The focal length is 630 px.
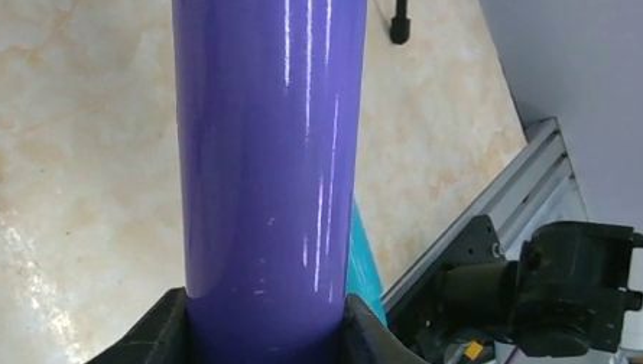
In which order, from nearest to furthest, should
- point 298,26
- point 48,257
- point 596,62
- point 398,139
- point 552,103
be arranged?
point 298,26 < point 48,257 < point 398,139 < point 596,62 < point 552,103

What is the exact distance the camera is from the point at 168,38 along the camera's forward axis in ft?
1.224

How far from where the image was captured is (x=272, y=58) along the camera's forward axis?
9.8 cm

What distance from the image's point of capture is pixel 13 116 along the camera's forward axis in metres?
0.297

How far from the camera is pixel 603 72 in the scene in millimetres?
704

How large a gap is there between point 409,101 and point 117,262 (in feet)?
1.010

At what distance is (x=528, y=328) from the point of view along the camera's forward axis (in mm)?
438

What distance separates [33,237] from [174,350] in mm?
221

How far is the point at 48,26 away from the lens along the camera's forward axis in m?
0.318

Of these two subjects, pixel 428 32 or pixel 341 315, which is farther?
pixel 428 32

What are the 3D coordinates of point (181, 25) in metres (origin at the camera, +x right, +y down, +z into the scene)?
(-0.023, -0.025, 0.102)

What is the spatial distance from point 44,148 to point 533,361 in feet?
1.704

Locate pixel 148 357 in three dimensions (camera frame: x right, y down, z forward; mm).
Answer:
(-28, 28, 97)

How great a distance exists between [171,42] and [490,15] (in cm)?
47.5

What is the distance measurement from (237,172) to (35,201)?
9.21 inches

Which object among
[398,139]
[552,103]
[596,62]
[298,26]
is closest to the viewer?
[298,26]

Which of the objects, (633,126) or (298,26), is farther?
(633,126)

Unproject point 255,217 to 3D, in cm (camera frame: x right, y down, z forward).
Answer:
(-1.1, 0.6, 10.5)

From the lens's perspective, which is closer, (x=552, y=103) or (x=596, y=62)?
(x=596, y=62)

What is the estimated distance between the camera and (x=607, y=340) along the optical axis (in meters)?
0.420

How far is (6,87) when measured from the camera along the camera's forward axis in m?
0.297

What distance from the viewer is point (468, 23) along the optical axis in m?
0.642

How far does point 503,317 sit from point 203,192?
411mm
